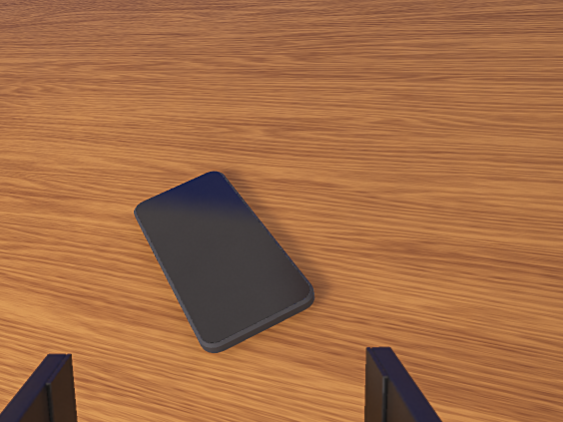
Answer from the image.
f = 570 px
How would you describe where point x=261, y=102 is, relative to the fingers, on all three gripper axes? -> right 2.6cm; up 8.5cm; forward 35.4cm
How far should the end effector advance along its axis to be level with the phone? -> ~19.5cm
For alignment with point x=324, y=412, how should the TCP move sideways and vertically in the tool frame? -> right 4.7cm; down 6.6cm
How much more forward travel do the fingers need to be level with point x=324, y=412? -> ~11.0cm
